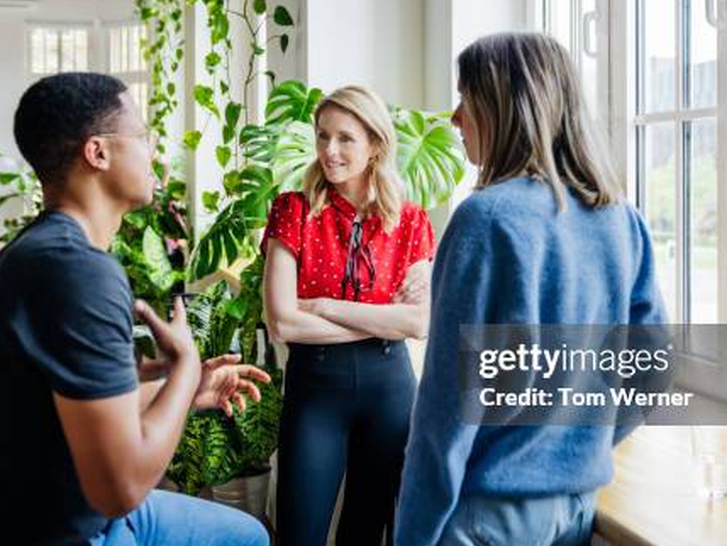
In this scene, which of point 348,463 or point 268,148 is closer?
point 348,463

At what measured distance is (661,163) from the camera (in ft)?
8.73

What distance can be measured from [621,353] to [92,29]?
42.0 feet

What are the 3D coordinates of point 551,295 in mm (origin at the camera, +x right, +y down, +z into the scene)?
(274, 33, 1416)

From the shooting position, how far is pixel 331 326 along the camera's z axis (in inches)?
92.1

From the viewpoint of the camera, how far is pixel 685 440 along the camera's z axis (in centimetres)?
220

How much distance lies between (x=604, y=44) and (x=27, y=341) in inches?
78.7

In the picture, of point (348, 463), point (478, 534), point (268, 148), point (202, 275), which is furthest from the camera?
point (202, 275)

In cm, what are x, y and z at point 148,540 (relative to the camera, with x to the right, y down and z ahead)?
(-39, 48, 178)

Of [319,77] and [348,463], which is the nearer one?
[348,463]

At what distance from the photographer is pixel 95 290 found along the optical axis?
1.41 meters

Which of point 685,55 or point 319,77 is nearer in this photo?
point 685,55

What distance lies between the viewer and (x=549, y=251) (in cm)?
140

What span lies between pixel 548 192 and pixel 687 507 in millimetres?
641

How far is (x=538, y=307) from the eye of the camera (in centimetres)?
139

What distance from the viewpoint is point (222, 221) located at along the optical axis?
3448 mm

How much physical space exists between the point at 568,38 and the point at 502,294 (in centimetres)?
201

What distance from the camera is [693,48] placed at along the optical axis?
2.50 metres

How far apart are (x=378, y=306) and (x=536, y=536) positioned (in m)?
1.02

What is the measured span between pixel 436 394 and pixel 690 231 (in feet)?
4.66

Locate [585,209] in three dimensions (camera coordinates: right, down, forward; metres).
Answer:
(0.33, -0.10, 1.46)

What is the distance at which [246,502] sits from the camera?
399cm

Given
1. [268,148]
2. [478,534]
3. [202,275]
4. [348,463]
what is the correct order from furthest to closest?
[202,275], [268,148], [348,463], [478,534]
